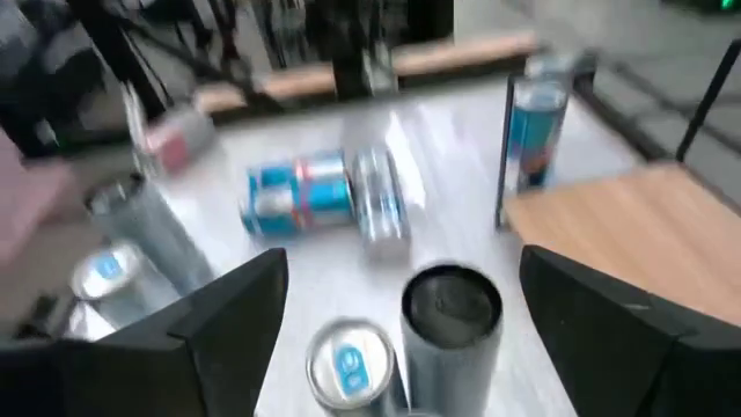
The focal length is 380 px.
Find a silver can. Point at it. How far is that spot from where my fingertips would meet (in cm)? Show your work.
Where the fingertips would meet: at (404, 272), depth ~ 10.9 cm
Silver can: at (353, 375), depth ~ 21.0 cm
Ahead = object depth - fingertip depth = 21.0 - 10.9 = 10.1 cm
Right of the fingertips ~ -1.9 cm
Down from the fingertips ~ 7.6 cm
Distance = sqrt(ahead**2 + right**2 + down**2) = sqrt(10.1**2 + (-1.9)**2 + 7.6**2) = 12.8 cm
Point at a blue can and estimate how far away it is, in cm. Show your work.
Location: (296, 206)
Opposite edges: (246, 205), (352, 207)
Size in pixels = sqrt((352 - 246)**2 + (207 - 205)**2) = 106 px
Actual size ~ 12.9 cm
Distance = focal length * actual size / size in pixels = 380 * 12.9 / 106 = 46.2 cm
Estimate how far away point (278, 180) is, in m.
0.487
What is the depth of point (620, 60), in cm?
236.3
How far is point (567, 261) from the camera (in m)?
0.094
